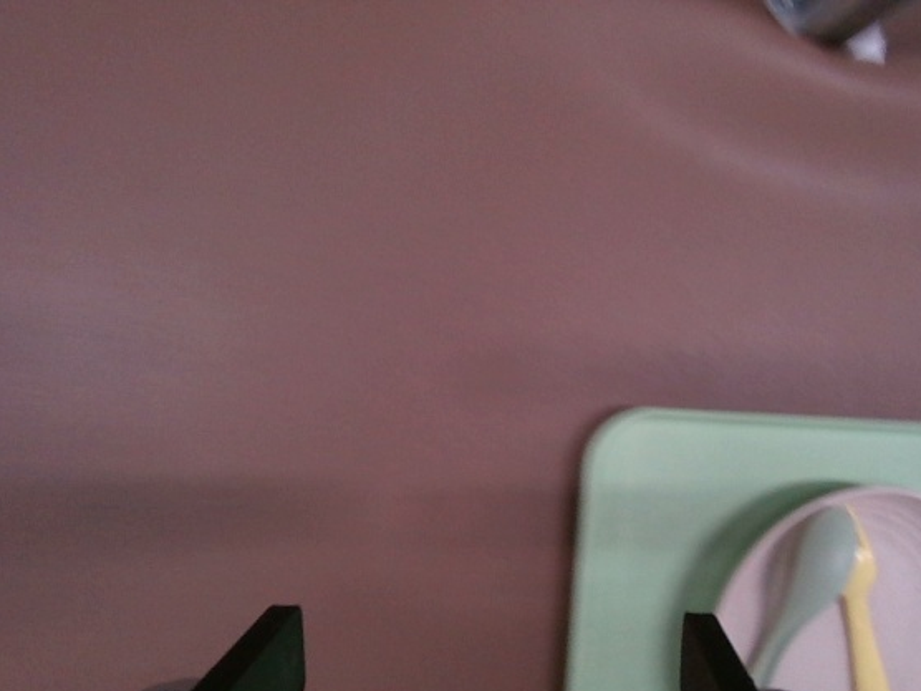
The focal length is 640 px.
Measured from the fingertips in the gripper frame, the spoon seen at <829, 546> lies 18.0 centimeters right, 3.7 centimeters down and 20.1 centimeters forward.
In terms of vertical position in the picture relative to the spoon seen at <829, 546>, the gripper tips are further down.
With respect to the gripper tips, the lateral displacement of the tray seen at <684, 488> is 9.5 centimeters right.
